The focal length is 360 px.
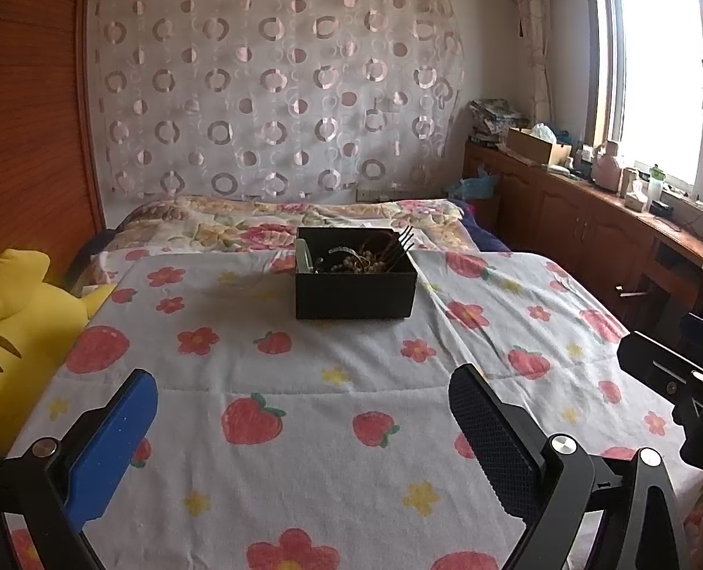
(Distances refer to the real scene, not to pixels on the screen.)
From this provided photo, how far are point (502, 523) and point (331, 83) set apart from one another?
216.5 centimetres

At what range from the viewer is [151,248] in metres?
0.99

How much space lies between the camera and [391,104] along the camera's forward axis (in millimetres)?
2011

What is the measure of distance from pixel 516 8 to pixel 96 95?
2855 millimetres

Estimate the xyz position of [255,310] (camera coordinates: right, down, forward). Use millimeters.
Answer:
(-106, 29, 392)

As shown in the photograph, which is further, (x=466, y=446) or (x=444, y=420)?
(x=444, y=420)

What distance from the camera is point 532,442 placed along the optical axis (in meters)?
0.07

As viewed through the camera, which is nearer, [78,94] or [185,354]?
[185,354]

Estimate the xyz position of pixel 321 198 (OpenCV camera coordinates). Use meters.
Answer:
(-0.182, -0.549, 2.237)

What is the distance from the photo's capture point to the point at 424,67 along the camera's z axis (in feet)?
6.30

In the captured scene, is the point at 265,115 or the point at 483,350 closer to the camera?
the point at 483,350

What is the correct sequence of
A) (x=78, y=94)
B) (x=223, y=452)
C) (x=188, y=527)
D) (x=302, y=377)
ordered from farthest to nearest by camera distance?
(x=78, y=94) → (x=302, y=377) → (x=223, y=452) → (x=188, y=527)

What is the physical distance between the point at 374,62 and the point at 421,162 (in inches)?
27.90

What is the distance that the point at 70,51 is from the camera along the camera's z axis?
720 mm

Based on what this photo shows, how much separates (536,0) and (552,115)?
760 mm

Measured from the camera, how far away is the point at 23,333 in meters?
0.42

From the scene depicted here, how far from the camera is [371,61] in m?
1.85

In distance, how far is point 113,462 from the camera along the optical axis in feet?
0.23

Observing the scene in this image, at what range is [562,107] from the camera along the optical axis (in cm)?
176.4

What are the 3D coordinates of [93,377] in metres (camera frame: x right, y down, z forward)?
(-0.238, 0.092, 0.268)

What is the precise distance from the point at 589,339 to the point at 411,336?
9.44 inches

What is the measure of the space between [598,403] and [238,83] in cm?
213.1

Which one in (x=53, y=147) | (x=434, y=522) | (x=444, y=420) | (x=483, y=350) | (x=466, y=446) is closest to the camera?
(x=434, y=522)
